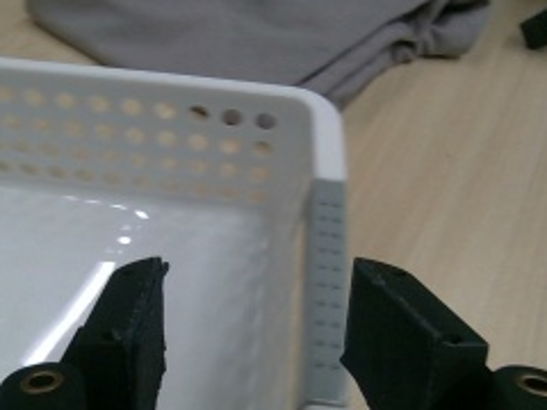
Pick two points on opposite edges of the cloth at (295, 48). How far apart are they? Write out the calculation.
Physical span ≈ 26.1 cm
Edge pixels: (78, 48), (468, 48)
Span in the image = 468 − 78 = 390 px
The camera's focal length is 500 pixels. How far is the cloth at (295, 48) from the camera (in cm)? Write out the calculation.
Depth = focal length × physical span ÷ span in the image = 500 × 26.1 ÷ 390 = 33.5 cm
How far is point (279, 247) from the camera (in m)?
0.234
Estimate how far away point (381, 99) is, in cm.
31.2
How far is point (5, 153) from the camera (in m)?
0.247
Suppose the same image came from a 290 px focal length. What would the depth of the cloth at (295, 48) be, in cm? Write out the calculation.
Depth = focal length × physical span ÷ span in the image = 290 × 26.1 ÷ 390 = 19.4 cm
